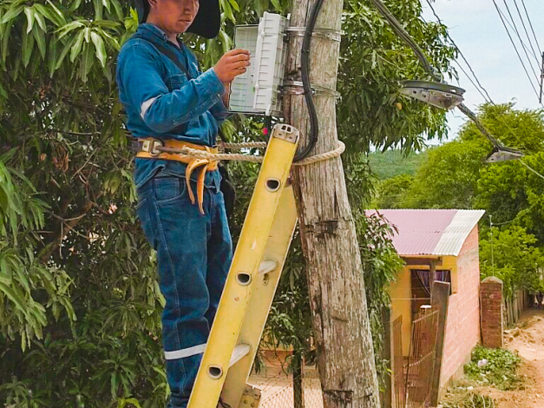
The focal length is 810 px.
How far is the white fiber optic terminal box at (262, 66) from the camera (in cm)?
257.2
